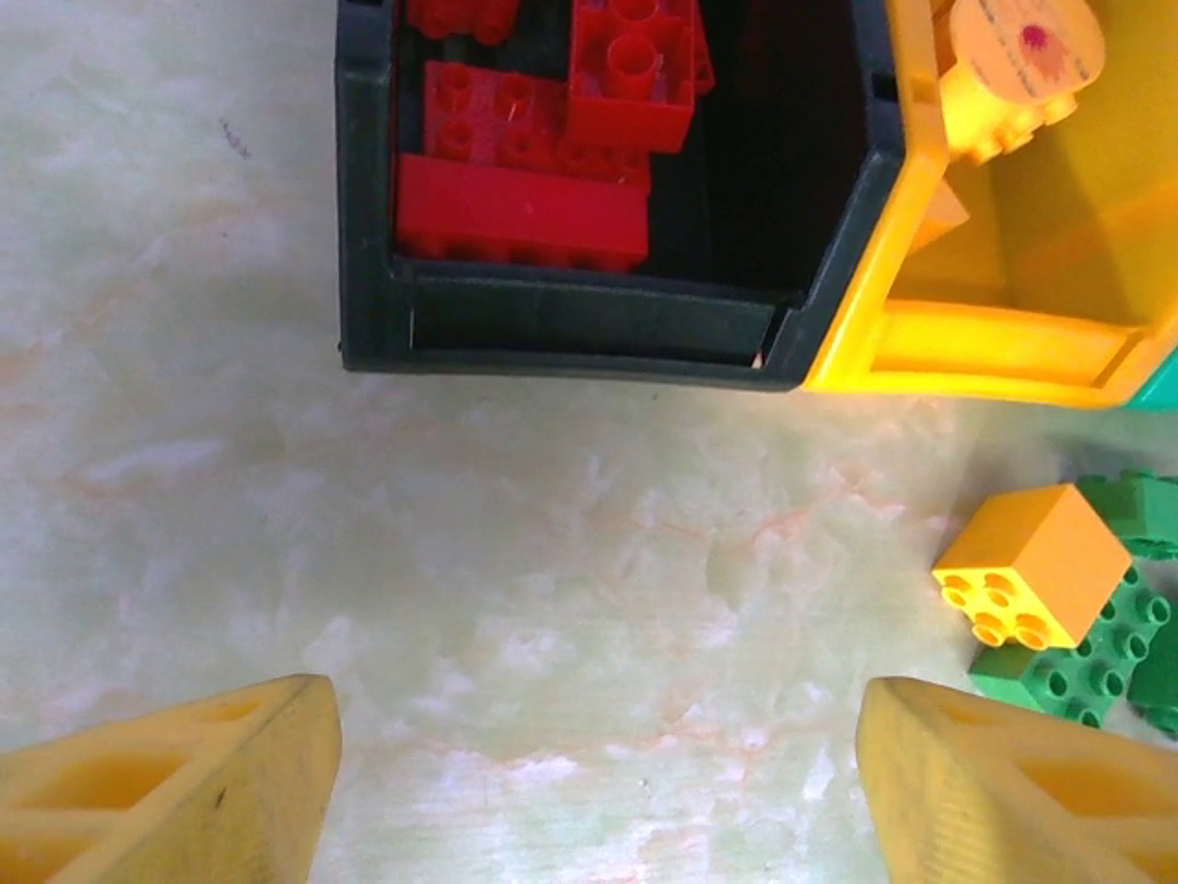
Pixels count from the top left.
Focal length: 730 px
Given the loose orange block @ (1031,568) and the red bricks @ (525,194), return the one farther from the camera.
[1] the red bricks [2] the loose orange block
[2]

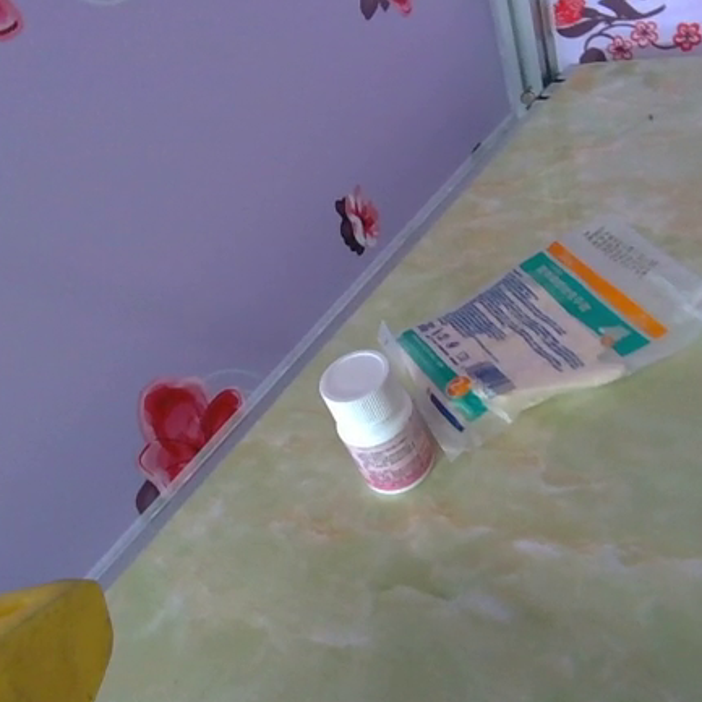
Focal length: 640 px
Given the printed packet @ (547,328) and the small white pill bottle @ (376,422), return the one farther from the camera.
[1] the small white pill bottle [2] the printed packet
[2]

